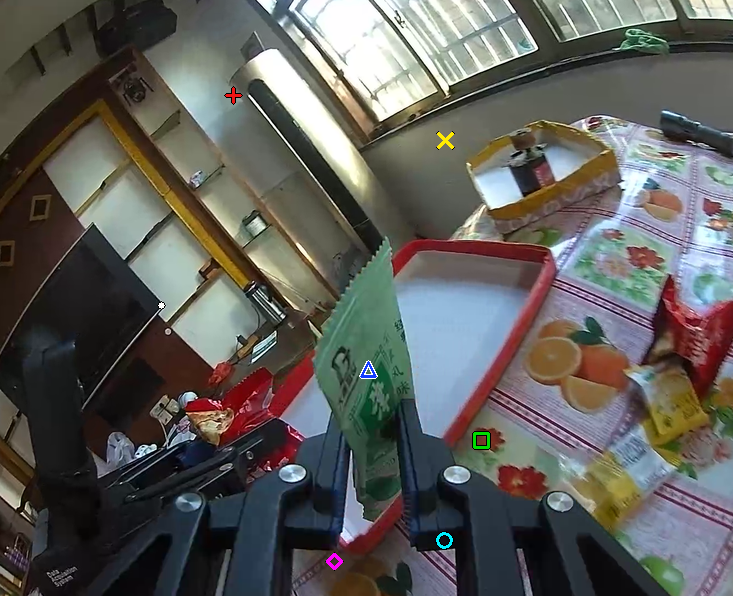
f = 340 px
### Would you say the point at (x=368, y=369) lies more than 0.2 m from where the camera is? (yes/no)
no

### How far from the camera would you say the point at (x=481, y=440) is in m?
0.219 m

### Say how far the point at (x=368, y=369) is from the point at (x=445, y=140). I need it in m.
1.756 m

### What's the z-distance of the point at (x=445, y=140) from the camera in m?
1.583 m

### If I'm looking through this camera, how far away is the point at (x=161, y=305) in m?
1.710 m

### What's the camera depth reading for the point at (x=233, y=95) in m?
1.788 m

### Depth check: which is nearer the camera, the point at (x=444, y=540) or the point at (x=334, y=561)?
the point at (x=444, y=540)

